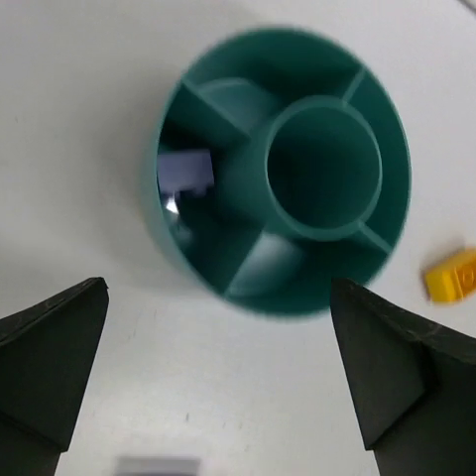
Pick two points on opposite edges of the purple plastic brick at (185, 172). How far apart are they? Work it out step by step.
Real span ≈ 2.2 cm
Edge pixels: (185, 151), (185, 190)
Apparent span = 190 - 151 = 39 px
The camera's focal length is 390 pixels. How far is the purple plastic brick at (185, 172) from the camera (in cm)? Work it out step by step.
Depth = focal length * real span / apparent span = 390 * 2.2 / 39 = 22.0 cm
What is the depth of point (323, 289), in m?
0.236
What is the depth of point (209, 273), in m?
0.221
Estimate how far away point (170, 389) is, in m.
0.276
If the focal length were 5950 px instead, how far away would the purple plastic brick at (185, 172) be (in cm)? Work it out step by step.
Depth = focal length * real span / apparent span = 5950 * 2.2 / 39 = 335.6 cm
